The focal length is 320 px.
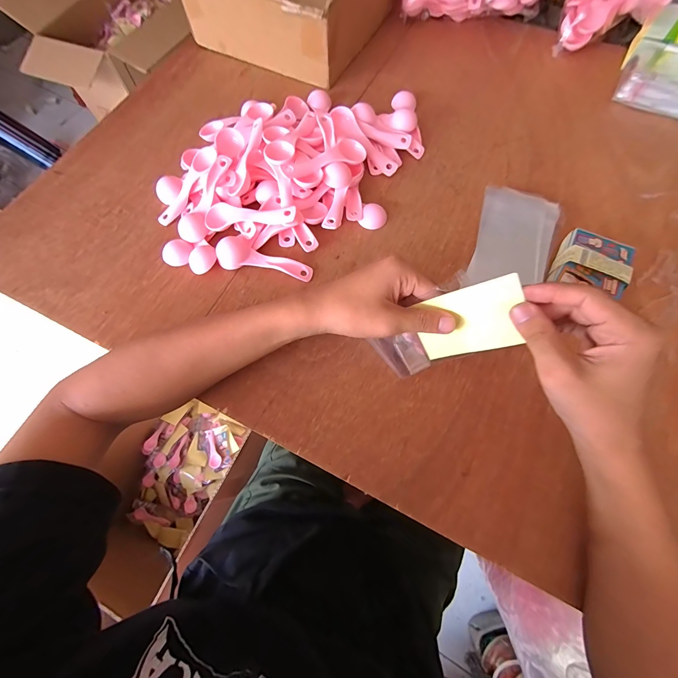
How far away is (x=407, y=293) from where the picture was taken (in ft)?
0.911

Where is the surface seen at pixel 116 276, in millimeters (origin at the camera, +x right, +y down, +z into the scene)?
(-272, -77, 388)

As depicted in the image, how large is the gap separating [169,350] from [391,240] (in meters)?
0.283

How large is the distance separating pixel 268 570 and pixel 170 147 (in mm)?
617

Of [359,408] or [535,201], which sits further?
[535,201]

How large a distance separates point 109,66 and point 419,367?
6.633ft

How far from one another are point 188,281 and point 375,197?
0.265 m

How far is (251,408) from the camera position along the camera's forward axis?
12.98 inches

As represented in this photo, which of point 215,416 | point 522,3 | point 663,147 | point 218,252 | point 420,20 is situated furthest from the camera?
point 215,416

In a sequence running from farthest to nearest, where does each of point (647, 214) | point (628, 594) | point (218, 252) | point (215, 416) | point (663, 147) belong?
1. point (215, 416)
2. point (663, 147)
3. point (647, 214)
4. point (218, 252)
5. point (628, 594)

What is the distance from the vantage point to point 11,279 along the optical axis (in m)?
0.398

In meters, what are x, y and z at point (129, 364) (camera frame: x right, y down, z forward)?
(-0.181, 0.022, 0.273)

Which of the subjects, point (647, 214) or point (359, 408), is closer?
point (359, 408)

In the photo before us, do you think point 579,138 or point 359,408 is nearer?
point 359,408

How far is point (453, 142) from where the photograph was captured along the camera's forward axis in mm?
468

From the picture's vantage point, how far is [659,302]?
0.363m

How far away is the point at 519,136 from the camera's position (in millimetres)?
468

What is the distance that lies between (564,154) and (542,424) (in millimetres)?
390

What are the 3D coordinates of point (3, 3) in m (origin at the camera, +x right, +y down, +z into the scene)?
(-1.753, -1.751, 1.653)

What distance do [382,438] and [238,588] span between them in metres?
0.293

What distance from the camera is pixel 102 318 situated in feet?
1.217

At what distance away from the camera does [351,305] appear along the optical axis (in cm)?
26.7

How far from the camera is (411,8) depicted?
22.18 inches
